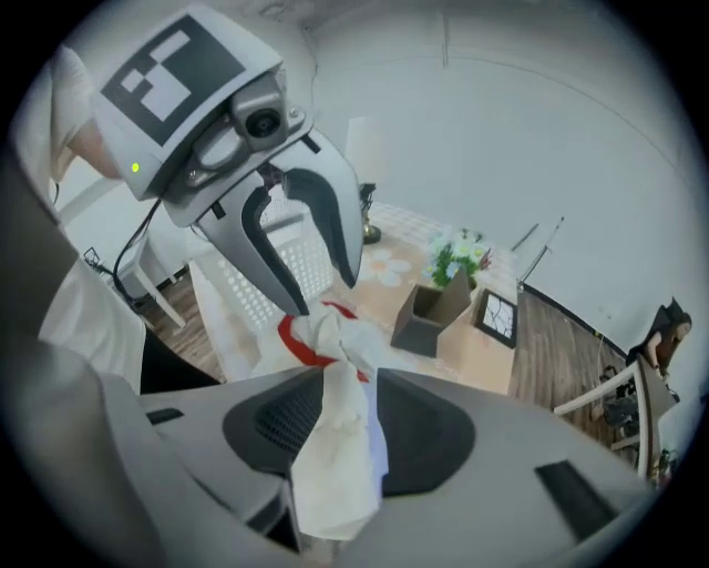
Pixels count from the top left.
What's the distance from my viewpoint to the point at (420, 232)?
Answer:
0.641 m
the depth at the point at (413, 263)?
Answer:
0.489 m
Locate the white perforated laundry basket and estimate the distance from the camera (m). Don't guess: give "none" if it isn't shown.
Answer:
(290, 259), 0.277 m
